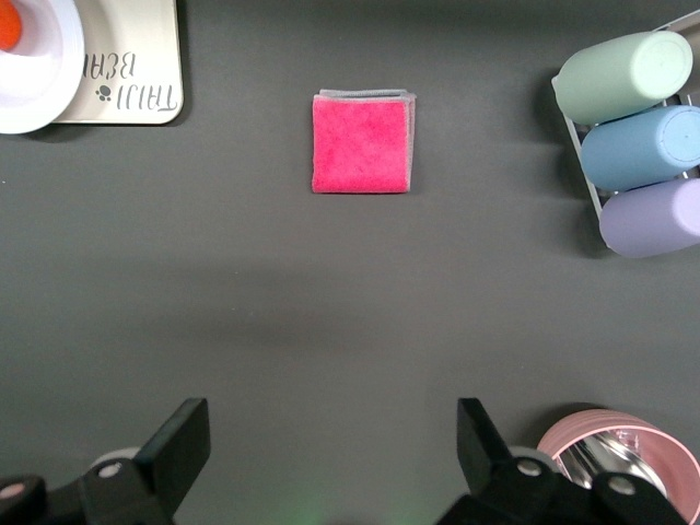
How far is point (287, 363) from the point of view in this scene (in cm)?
60.3

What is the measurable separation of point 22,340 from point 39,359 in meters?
0.04

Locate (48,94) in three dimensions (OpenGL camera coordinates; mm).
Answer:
(-385, 215, -530)

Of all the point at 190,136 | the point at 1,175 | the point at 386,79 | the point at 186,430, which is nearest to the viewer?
the point at 186,430

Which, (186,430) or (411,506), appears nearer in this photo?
(186,430)

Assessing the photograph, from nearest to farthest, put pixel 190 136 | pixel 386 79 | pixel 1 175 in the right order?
1. pixel 386 79
2. pixel 190 136
3. pixel 1 175

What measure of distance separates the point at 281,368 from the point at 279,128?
0.33m

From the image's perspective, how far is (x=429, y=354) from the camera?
58.1cm

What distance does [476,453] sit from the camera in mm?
123

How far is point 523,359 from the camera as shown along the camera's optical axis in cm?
57.1

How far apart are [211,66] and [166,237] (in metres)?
0.23

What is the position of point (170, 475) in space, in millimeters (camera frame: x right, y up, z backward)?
(-53, -61, -121)

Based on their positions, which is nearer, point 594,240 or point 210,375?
point 594,240

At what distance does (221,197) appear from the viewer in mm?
553

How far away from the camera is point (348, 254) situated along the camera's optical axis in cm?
55.8

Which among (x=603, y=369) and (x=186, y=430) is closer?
(x=186, y=430)

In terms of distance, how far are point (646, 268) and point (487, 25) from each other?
1.175 ft

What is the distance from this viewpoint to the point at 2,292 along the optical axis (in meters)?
0.61

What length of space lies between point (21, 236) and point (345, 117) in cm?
48.8

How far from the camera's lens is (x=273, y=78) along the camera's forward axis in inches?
20.20

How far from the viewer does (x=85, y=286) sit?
0.60m

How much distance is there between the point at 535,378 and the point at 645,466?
0.522 ft

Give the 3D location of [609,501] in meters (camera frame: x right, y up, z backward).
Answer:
(0.055, -0.051, -0.090)
